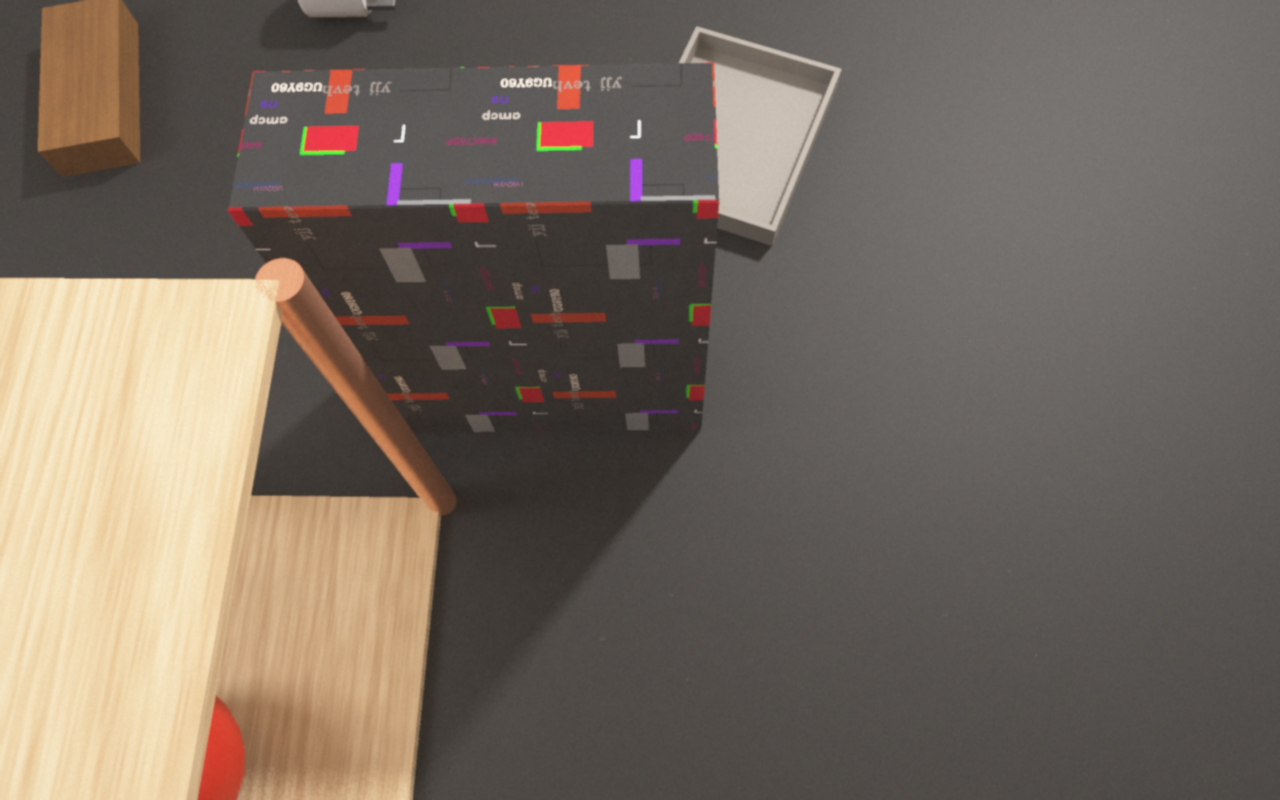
(1) What's the range from the camera to the point at column 524, row 550?
Solution: 51.4 cm.
(2) Would the block seen at column 89, row 87 be more than 39 cm from the camera in this shot? Reply YES or NO.
Solution: YES.
(3) Please report the distance between the lens and the point at column 219, row 464.
Solution: 28.5 cm.
(4) Compute the depth of the box seen at column 500, row 234 in camera coordinates.
Solution: 35.5 cm.
(5) Does the point at column 359, row 635 lie farther from the camera than the point at column 477, row 159? Reply YES or NO.
Solution: YES.
